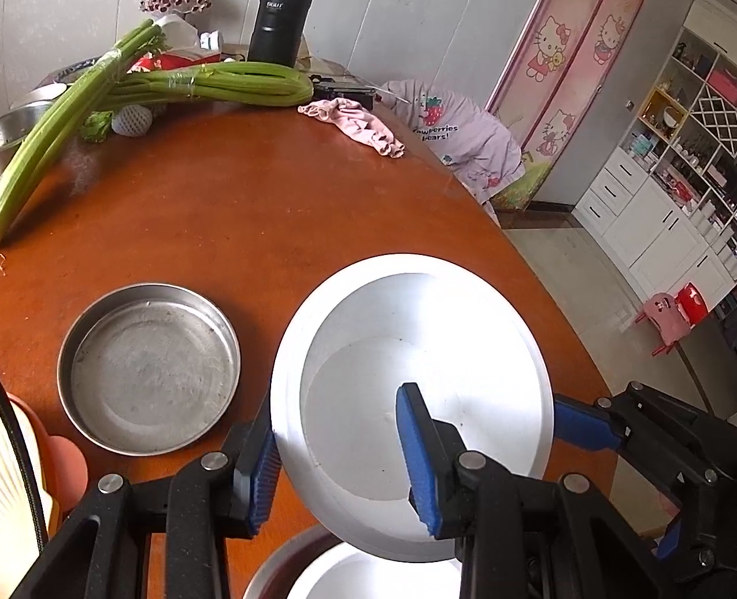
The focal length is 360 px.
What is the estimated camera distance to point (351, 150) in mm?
518

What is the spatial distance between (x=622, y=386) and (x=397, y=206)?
1962mm

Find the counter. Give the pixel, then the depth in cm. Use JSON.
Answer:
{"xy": [235, 221], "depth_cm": 34.4}

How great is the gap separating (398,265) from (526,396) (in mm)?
74

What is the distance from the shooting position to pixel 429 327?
15.6 centimetres

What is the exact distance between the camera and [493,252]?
1.511 feet

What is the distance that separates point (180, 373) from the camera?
8.91 inches

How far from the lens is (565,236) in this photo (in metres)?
2.483

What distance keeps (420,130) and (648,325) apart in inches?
95.71

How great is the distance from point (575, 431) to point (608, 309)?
2507mm

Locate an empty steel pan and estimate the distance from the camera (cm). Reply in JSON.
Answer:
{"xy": [148, 368], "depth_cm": 21.9}

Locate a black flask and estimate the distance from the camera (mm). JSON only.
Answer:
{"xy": [281, 22], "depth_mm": 501}

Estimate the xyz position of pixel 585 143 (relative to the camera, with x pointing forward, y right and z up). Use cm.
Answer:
(201.8, 156.7, 111.0)

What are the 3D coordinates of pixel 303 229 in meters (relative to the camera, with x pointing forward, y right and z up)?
(0.366, -0.068, 0.074)

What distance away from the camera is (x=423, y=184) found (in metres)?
0.515

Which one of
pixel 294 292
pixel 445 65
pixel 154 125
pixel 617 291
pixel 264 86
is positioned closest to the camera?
pixel 294 292

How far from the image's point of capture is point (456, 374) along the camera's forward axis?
0.158m

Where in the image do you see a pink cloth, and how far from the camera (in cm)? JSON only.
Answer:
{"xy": [356, 125], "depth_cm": 54.1}

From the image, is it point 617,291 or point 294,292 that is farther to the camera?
point 617,291

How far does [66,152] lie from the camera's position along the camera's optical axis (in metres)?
0.330
